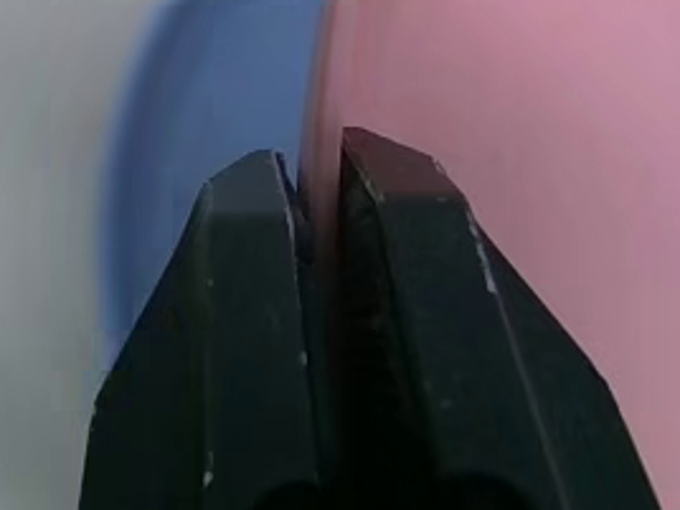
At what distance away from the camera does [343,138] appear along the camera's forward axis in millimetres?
87

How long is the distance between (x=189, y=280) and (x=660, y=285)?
7.9 cm

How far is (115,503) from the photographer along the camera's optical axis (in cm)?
6.2

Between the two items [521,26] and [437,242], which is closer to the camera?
[437,242]

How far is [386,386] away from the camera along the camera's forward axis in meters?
0.070

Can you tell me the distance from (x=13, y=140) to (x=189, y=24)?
41mm

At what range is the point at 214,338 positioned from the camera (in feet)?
0.217

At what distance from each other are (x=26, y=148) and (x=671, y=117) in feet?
0.337

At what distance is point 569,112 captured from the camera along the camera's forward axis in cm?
13.2

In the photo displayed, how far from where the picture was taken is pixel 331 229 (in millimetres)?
84

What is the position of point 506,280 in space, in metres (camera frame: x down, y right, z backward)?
(0.002, 0.012, -0.074)

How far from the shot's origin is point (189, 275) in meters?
0.072

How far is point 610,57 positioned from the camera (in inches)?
5.42

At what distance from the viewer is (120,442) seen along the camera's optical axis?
2.53 inches

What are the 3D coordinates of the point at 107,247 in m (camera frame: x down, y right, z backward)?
(-0.001, -0.039, -0.165)

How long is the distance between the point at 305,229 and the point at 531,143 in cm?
5.6

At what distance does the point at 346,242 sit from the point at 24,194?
0.100m

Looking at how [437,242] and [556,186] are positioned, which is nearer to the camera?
[437,242]

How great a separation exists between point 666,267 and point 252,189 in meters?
0.073

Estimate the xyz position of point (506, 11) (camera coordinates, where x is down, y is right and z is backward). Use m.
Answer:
(-0.031, 0.021, -0.129)
